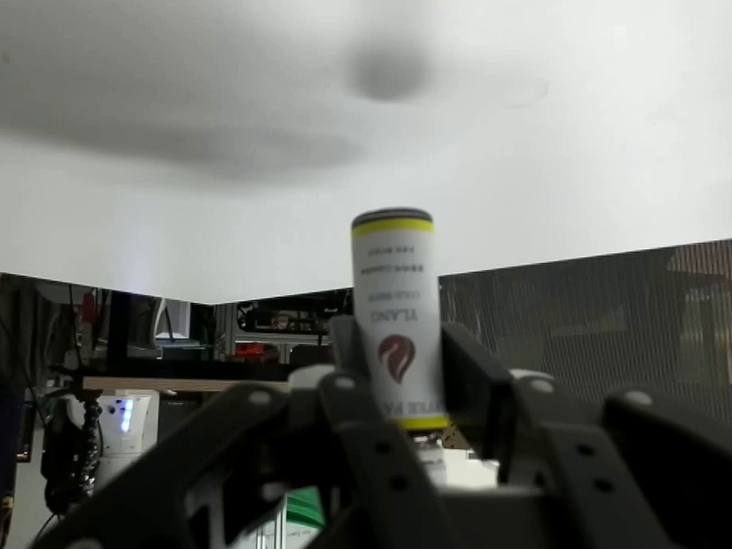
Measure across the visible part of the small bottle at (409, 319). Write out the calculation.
Actual size ~ 2.2 cm
Edges: (358, 325), (440, 317)
Apparent size = sqrt((440 - 358)**2 + (325 - 317)**2) = 82 px
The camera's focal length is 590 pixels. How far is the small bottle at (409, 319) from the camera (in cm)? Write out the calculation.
Distance from the camera = focal length * actual size / apparent size = 590 * 2.2 / 82 = 15.8 cm
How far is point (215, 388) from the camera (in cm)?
122.9
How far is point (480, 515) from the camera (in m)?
0.091
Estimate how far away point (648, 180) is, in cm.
20.8
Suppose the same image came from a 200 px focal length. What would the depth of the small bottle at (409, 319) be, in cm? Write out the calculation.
Distance from the camera = focal length * actual size / apparent size = 200 * 2.2 / 82 = 5.4 cm
